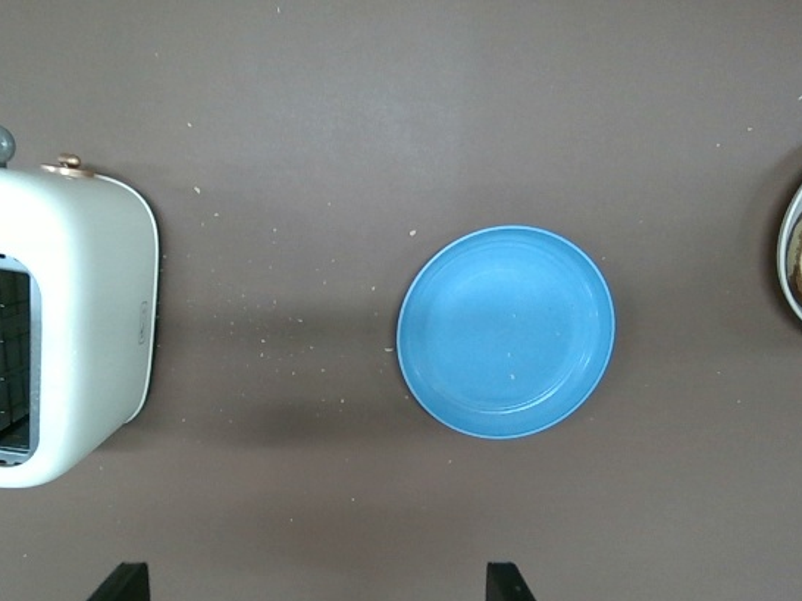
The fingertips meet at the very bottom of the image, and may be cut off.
Measured from the camera, the toaster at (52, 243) is 36.3 centimetres away.
The sideways correction needed to align the end effector with the toaster is 18.5 centimetres left.
In the gripper frame, the vertical correction needed to align with the blue plate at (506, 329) is 5.7 centimetres up.
The lateral offset of the blue plate from the gripper fingertips is 15.0 centimetres right.
